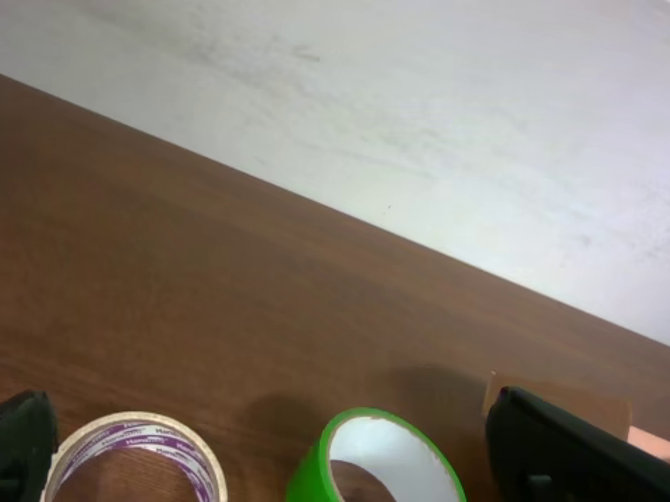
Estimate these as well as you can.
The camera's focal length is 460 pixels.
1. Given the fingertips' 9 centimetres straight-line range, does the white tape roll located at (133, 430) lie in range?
nope
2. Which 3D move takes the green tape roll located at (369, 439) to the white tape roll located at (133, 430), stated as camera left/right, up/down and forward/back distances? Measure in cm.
left by 13.7 centimetres / up by 2.1 centimetres / back by 3.8 centimetres
